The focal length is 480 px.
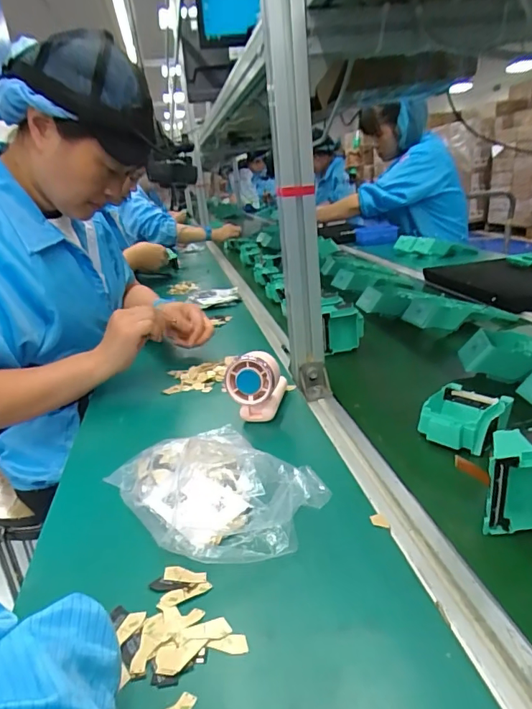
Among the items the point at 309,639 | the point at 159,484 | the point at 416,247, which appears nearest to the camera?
the point at 309,639

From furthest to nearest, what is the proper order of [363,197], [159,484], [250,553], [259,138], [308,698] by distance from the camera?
[259,138], [363,197], [159,484], [250,553], [308,698]

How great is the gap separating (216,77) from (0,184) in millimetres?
1373

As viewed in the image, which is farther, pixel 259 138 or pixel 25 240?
pixel 259 138

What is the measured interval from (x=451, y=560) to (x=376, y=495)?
0.091 meters

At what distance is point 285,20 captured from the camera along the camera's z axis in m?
0.730

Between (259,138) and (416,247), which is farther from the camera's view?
(259,138)

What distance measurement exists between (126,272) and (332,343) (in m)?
0.483

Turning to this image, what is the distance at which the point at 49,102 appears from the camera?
0.661 m

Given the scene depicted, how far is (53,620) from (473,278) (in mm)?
1108

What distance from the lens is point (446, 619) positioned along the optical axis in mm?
309

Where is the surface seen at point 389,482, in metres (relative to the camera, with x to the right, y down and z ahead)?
(0.118, 0.123, 0.460)

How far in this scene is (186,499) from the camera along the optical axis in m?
0.437

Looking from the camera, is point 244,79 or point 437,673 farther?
point 244,79

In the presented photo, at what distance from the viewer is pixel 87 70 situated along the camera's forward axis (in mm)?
677

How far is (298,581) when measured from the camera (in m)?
0.350

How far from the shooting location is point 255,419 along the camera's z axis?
1.924 ft

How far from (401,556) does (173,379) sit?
0.473 meters

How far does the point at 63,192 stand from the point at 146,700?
2.301ft

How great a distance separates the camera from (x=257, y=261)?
1576mm

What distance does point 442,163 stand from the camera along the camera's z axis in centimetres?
183.7

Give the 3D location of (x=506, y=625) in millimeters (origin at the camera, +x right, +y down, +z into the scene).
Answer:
(154, 174, 303)

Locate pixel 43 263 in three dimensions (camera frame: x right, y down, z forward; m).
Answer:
(-0.340, -0.138, 0.743)
